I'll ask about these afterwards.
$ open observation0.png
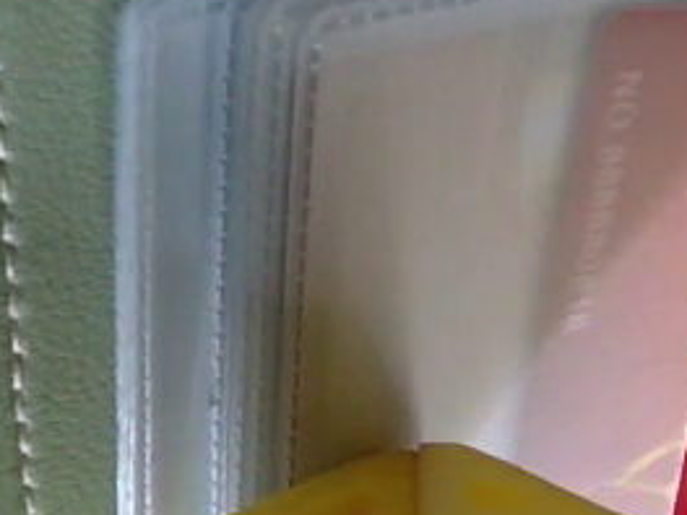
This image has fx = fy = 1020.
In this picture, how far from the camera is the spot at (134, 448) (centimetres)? 8.4 centimetres
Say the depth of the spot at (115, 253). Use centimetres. 7.6 centimetres
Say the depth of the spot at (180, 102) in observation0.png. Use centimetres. 7.0 centimetres
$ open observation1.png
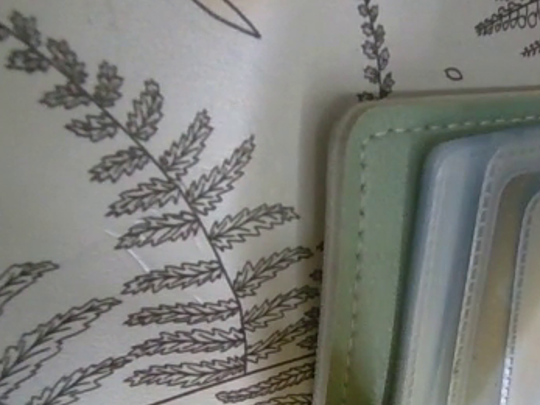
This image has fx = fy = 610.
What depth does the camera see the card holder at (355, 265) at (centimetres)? 7.9 centimetres
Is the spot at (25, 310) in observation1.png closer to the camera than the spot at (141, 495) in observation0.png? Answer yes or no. Yes
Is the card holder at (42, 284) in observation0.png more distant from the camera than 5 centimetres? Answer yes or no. Yes
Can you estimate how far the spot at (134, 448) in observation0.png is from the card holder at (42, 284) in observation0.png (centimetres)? 1.6 centimetres
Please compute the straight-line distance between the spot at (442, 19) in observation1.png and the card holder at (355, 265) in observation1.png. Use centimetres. 3.4 centimetres
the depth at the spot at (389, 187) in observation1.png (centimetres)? 7.8 centimetres
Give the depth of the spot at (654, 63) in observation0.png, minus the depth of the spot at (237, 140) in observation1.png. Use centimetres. 2.2 centimetres
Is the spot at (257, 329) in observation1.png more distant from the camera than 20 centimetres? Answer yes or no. No
